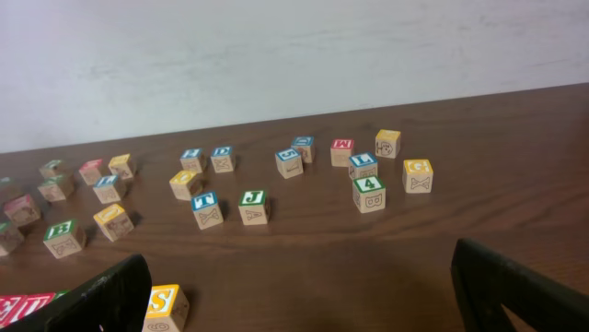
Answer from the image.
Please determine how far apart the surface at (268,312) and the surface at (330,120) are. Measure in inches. approximately 15.8in
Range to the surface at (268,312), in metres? approximately 0.263m
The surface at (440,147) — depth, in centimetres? approximately 44.9cm
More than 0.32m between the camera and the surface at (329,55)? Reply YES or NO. YES
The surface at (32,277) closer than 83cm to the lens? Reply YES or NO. YES
